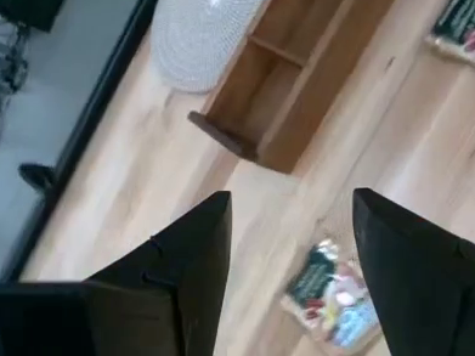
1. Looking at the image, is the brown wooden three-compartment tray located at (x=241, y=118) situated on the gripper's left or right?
left
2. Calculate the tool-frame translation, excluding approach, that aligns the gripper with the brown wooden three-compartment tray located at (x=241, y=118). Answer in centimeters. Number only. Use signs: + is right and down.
-2.7, 4.7
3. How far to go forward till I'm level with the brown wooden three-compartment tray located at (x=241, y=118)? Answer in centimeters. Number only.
24.6
